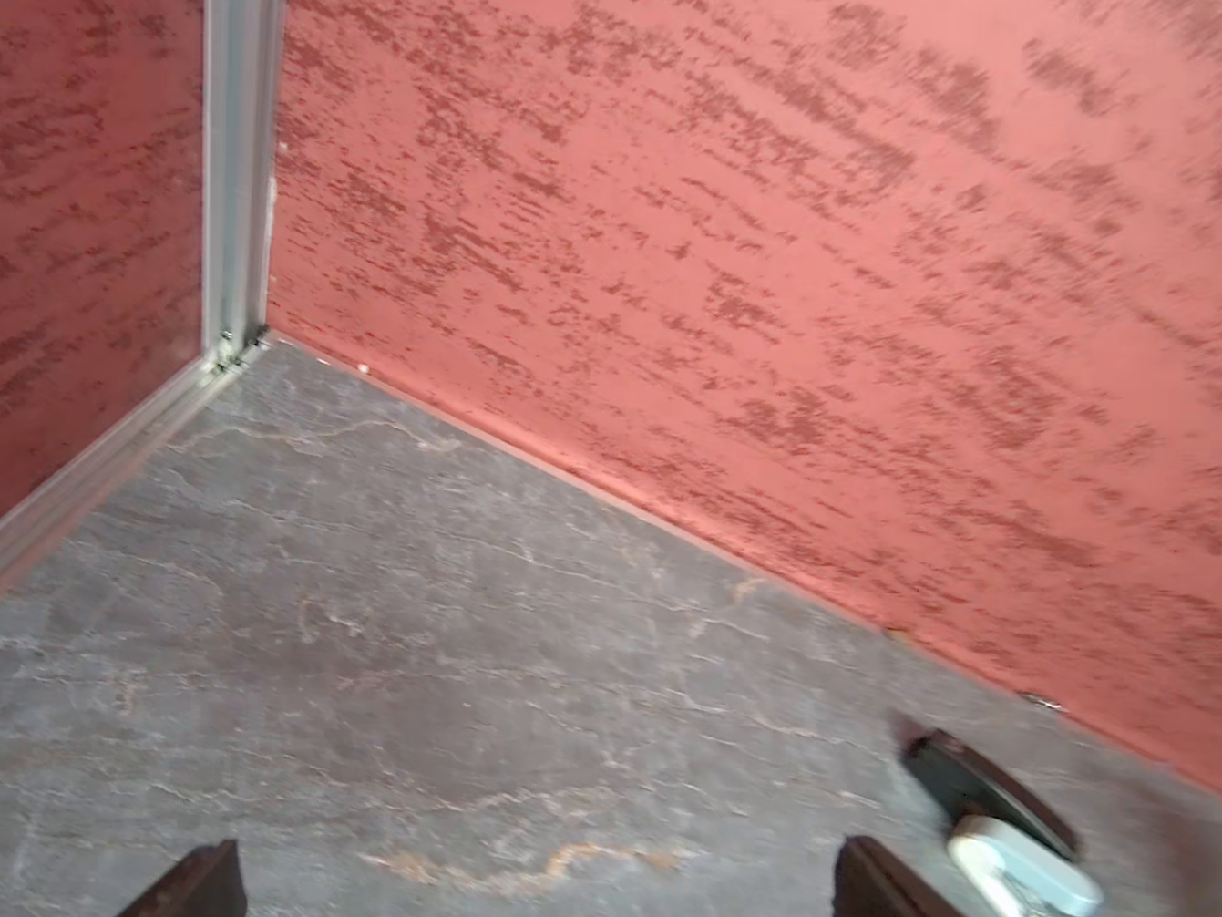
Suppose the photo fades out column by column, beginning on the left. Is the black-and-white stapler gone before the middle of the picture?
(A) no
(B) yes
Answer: A
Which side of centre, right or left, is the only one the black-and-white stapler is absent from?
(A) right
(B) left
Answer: B
